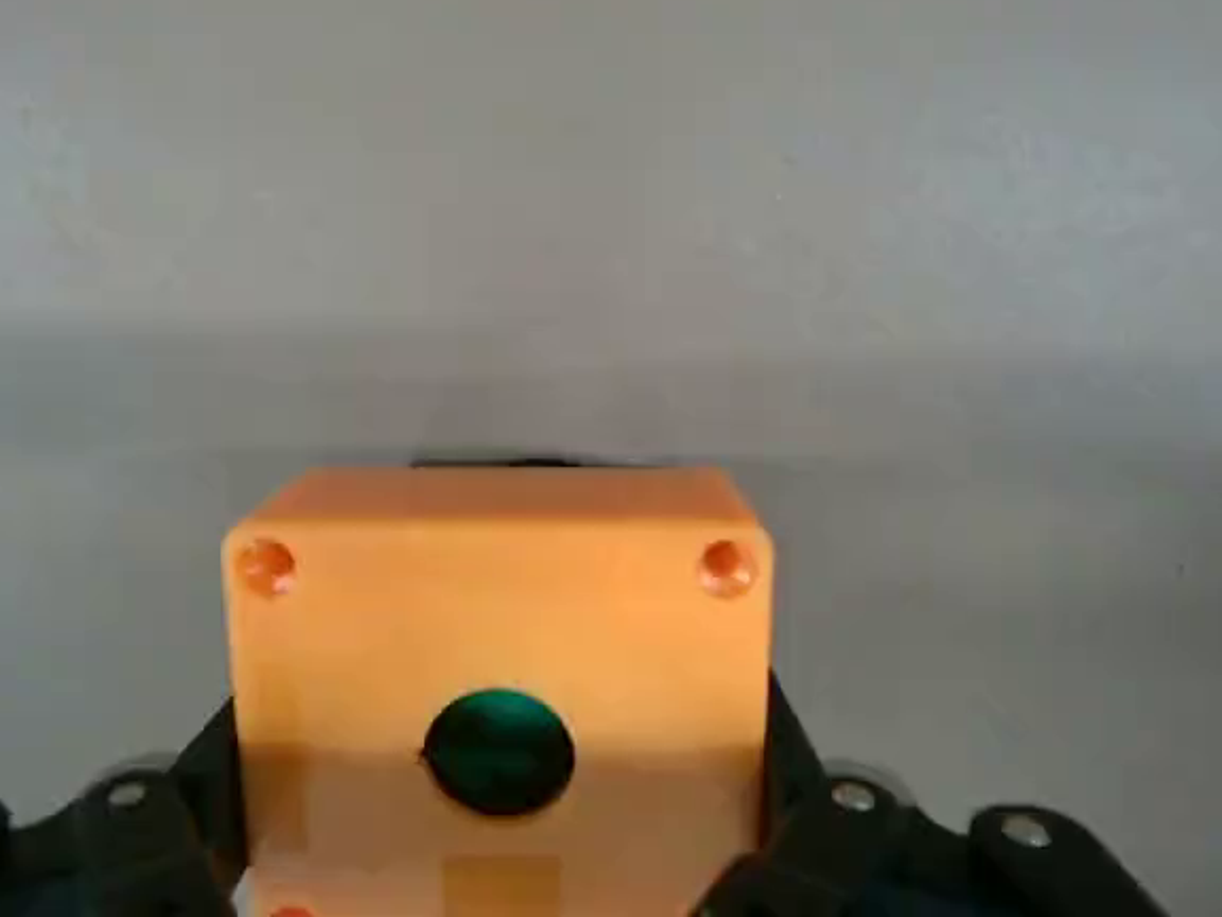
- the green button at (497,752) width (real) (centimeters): 2.3
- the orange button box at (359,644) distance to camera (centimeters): 11.8
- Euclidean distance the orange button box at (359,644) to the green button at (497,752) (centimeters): 2.6
